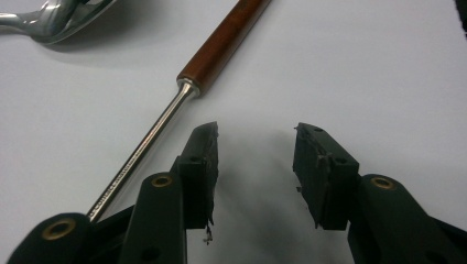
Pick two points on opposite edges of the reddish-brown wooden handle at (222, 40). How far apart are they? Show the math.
Actual size ≈ 1.9 cm
Edge pixels: (212, 33), (235, 49)
Size in the image = sqrt((235 - 212)^2 + (49 - 33)^2) = 28 px
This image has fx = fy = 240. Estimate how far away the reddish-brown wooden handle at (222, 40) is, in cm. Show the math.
Depth = focal length * actual size / size in the image = 240 * 1.9 / 28 = 16.3 cm
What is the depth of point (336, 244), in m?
0.123
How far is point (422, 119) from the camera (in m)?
0.154
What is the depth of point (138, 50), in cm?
18.3
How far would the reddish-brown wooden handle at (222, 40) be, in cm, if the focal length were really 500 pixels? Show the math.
Depth = focal length * actual size / size in the image = 500 * 1.9 / 28 = 33.9 cm
